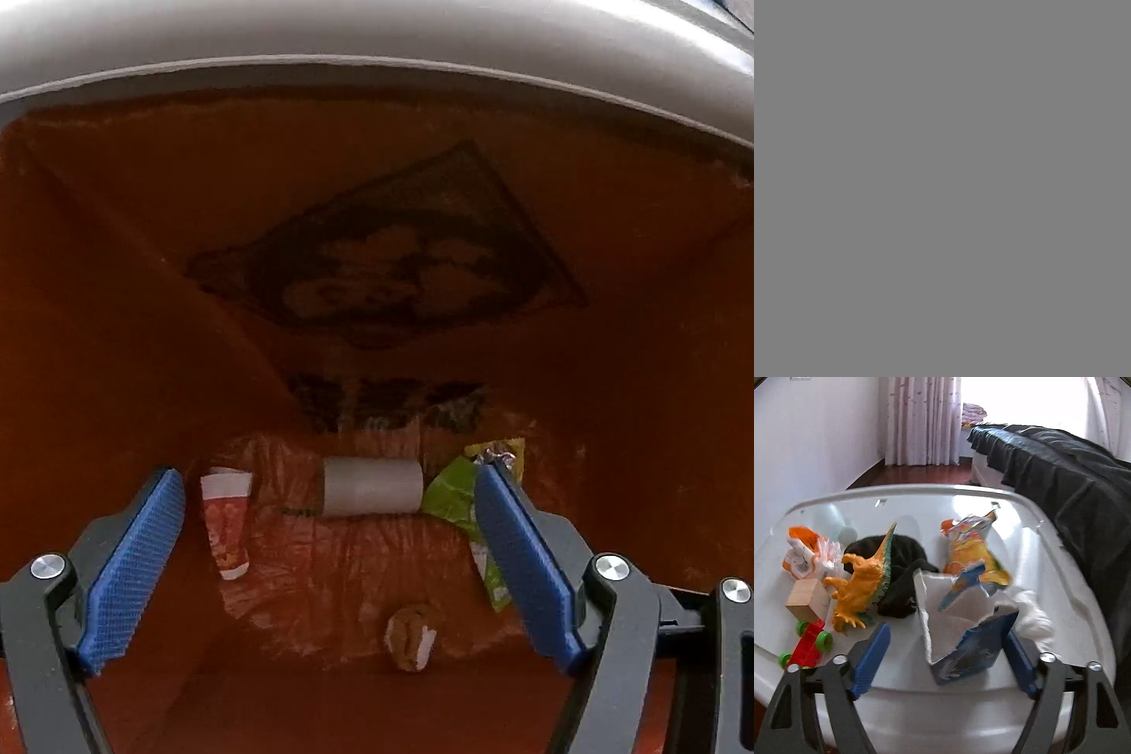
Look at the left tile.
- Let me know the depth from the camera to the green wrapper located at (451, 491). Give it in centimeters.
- ~35.0 centimeters
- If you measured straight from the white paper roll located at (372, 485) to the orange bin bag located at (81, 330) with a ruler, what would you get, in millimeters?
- ~240 millimeters
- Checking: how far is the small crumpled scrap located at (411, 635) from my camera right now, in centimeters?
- ~31.3 centimeters
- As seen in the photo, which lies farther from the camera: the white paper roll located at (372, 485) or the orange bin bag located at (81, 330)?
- the white paper roll
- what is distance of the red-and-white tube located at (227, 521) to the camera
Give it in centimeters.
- ~32.7 centimeters
